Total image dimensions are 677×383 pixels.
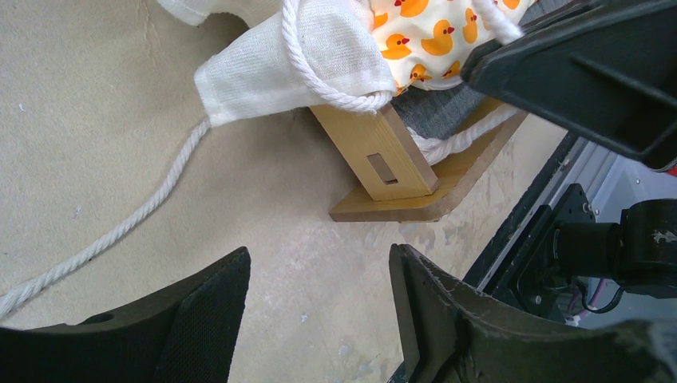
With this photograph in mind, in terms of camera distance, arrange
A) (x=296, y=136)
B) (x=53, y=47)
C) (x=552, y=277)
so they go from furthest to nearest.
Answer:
(x=552, y=277), (x=296, y=136), (x=53, y=47)

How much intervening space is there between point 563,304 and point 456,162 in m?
0.334

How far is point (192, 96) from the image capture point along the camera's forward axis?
0.218 meters

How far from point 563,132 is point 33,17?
1.819 ft

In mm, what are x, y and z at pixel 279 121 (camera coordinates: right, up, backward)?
(-47, 53, -248)

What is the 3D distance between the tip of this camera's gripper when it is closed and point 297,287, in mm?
110

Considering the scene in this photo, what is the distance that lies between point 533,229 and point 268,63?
14.82 inches

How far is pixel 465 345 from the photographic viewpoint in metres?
0.071

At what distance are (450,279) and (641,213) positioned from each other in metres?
0.347

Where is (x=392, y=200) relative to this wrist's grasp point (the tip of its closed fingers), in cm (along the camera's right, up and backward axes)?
(3.8, 2.0, -6.3)

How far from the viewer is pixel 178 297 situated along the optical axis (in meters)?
0.087

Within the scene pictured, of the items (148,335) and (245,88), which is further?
(245,88)

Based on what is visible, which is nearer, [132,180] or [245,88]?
[245,88]

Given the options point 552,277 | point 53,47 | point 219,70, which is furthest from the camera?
point 552,277

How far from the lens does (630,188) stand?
22.10 inches

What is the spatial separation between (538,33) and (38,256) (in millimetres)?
249

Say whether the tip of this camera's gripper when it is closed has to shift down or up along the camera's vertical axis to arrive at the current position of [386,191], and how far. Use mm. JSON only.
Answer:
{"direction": "up", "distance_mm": 26}

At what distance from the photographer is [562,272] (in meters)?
0.406

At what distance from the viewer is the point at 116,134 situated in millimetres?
195

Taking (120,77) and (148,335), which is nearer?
(148,335)

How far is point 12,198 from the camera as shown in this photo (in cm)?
16.9

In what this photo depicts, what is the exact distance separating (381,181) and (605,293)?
1.387 feet

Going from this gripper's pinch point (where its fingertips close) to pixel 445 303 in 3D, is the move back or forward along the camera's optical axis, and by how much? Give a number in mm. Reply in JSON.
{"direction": "back", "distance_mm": 63}

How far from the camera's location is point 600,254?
0.363 meters

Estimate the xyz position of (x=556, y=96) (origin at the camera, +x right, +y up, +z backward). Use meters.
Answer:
(0.084, 0.039, -0.135)

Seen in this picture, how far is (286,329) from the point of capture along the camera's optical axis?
0.239m

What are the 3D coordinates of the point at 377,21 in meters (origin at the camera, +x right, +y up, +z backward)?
(0.015, 0.080, -0.157)
